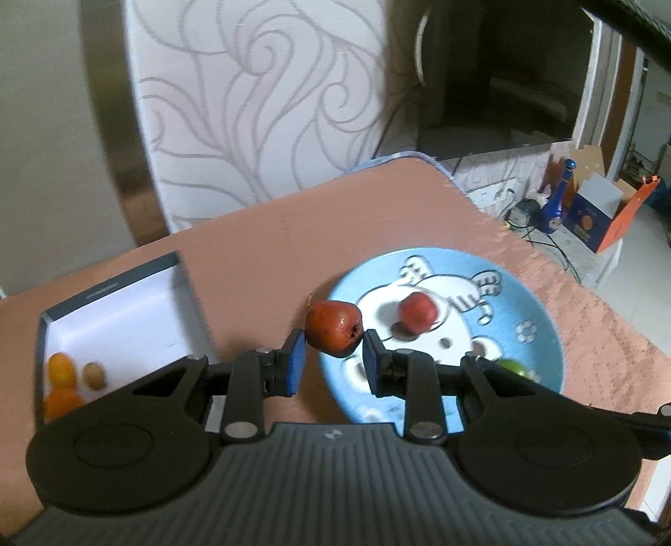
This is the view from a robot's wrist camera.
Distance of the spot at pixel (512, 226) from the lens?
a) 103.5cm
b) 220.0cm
a) 103.5cm
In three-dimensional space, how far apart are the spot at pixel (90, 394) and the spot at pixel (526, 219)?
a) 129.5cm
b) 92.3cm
a) 129.5cm
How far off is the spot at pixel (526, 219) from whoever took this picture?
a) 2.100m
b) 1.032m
b) 1.032m
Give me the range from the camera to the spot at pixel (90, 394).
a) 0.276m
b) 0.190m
b) 0.190m
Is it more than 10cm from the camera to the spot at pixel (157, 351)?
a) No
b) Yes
b) Yes
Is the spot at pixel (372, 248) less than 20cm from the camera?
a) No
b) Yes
a) No
